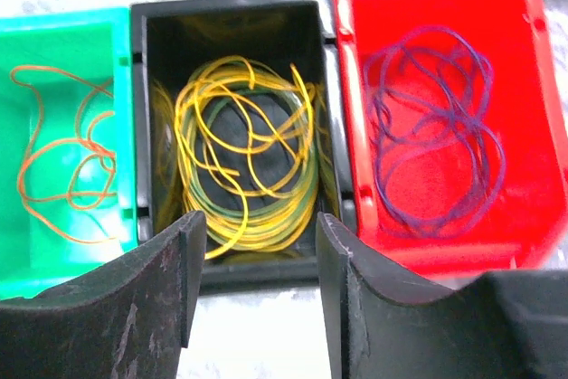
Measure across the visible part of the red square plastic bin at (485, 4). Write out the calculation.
Physical size ~ 12.0 cm
Opposite edges: (348, 135), (562, 113)
Size in the image = sqrt((562 - 348)**2 + (135 - 113)**2) = 215 px
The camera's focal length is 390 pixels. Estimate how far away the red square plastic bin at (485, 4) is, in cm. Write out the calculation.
Depth = focal length * physical size / size in the image = 390 * 12.0 / 215 = 21.8 cm
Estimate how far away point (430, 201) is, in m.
0.286
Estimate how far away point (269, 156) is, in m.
0.292
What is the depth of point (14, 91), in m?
0.283
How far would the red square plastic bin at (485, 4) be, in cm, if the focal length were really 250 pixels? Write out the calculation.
Depth = focal length * physical size / size in the image = 250 * 12.0 / 215 = 14.0 cm
